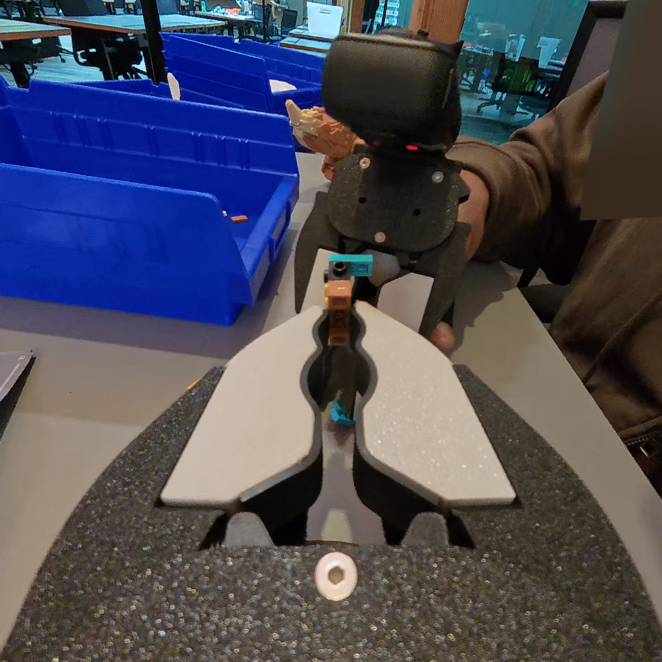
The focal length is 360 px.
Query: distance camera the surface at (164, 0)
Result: 480.3 centimeters
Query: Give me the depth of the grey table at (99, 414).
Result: 20.2 centimeters
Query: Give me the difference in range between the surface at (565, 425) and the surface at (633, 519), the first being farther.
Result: 4.3 centimeters
